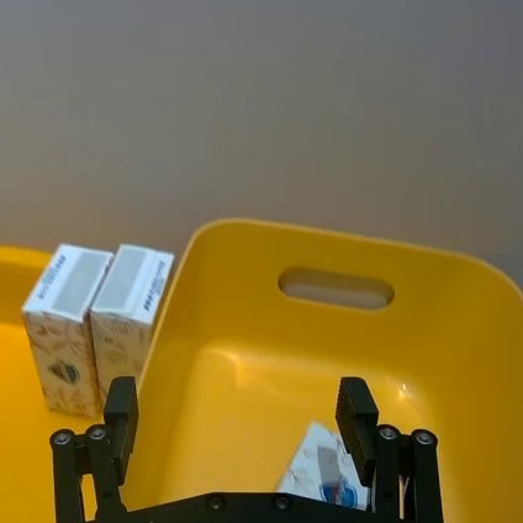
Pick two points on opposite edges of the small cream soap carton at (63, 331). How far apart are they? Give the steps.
True size ≈ 11.0 cm
Opposite edges: (58, 410), (69, 245)
Size in pixels = sqrt((69 - 58)^2 + (410 - 245)^2) = 165 px
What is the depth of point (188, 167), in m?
0.302
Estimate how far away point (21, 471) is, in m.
0.300
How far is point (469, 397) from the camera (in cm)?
31.5
